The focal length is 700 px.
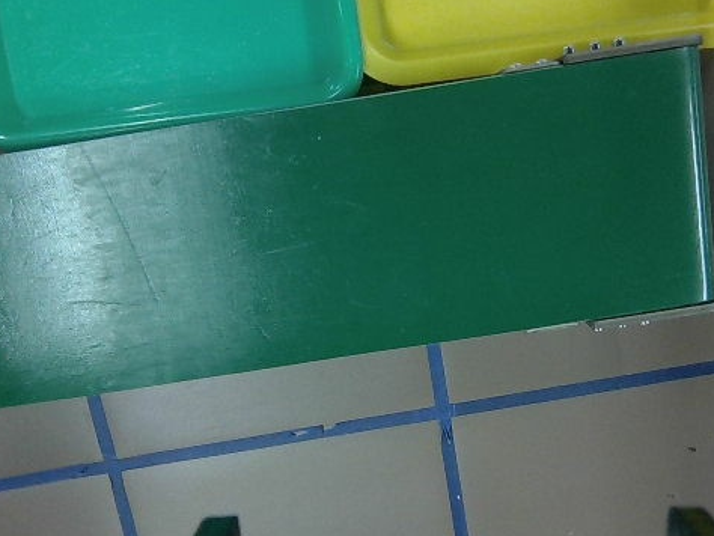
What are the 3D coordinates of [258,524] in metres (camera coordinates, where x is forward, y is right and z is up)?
(0.526, -0.074, -0.192)

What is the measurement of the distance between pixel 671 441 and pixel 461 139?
28.3cm

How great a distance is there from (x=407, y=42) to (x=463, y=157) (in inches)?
4.00

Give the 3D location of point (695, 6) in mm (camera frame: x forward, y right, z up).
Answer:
(439, 217, 168)

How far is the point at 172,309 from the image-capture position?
0.42 meters

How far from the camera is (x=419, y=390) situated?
1.643 ft

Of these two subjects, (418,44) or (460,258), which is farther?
(418,44)

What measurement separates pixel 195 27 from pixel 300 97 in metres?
0.08

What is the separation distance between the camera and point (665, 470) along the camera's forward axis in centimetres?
50.5

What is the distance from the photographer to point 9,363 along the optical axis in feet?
1.42

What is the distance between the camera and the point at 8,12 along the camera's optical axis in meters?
0.46

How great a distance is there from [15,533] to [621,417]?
458mm

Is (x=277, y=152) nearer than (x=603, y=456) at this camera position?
Yes

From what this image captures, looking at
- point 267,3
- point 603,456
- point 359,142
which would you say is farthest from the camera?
point 603,456

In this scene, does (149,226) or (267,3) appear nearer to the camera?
(149,226)

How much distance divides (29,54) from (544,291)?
361 mm

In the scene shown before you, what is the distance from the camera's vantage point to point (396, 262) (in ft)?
1.35

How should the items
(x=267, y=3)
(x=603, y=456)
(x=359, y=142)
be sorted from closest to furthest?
1. (x=359, y=142)
2. (x=267, y=3)
3. (x=603, y=456)

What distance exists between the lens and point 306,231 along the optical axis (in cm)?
41.2

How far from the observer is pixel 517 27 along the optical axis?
1.478ft

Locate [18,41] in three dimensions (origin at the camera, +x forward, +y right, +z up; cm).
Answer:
(46.5, -21.8, 14.6)

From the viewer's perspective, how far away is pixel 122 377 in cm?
43.1

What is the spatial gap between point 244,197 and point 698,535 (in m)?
0.33
